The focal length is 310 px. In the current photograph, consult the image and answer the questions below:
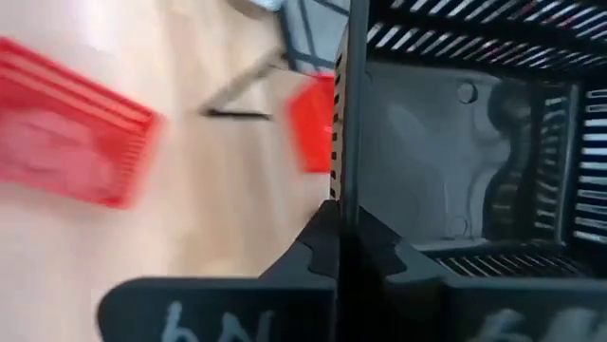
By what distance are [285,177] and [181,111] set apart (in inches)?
8.47

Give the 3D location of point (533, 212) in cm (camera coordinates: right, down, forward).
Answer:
(17.1, 3.0, 22.2)

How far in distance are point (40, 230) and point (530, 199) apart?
43.2 cm

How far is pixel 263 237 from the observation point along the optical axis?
0.495 metres

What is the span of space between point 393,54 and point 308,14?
1.763 feet

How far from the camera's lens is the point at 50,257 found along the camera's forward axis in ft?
0.975

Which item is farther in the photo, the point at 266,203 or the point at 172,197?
the point at 266,203

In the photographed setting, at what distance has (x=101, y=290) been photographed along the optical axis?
321 millimetres

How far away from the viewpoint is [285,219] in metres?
0.541

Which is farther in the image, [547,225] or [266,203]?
[266,203]

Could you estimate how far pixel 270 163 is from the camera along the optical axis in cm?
54.5

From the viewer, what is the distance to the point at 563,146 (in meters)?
0.223

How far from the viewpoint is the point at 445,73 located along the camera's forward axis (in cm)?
20.3

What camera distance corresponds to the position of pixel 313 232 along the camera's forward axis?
0.081 metres

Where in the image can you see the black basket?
(475, 142)

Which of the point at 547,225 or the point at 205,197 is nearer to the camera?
the point at 547,225

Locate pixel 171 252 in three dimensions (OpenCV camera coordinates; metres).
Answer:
(-0.164, 0.102, 0.383)

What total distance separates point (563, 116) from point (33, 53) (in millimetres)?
490
